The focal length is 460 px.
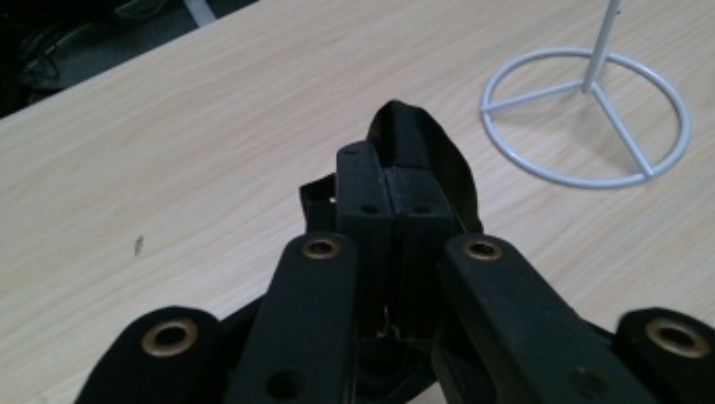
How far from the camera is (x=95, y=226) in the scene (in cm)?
32.3

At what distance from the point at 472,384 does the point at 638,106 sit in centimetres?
32.6

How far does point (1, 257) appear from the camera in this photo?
0.32 m

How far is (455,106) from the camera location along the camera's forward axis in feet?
1.14

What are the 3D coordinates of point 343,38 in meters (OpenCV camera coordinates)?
(-0.013, -0.149, 0.409)

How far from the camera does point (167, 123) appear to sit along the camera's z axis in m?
0.37

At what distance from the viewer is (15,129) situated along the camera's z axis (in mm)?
393

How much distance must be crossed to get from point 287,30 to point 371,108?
5.49 inches

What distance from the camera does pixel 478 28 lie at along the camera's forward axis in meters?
0.40

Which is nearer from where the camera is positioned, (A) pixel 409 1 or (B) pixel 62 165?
(B) pixel 62 165

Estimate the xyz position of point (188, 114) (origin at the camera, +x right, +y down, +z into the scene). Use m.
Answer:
(-0.143, -0.074, 0.376)

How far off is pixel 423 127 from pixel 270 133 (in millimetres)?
240

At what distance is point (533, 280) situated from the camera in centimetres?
7.1

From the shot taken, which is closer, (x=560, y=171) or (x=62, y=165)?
(x=560, y=171)

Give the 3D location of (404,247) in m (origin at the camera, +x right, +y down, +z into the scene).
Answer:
(0.009, 0.008, 0.086)

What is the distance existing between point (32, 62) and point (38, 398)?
160.1cm

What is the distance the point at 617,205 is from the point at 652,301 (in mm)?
63

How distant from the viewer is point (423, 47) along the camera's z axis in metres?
0.39

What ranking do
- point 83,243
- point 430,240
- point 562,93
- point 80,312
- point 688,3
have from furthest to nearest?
point 688,3, point 562,93, point 83,243, point 80,312, point 430,240

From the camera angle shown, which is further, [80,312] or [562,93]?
[562,93]

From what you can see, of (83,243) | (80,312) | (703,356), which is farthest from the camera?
(83,243)

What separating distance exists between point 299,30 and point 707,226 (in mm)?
350

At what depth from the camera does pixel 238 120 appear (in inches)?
14.38
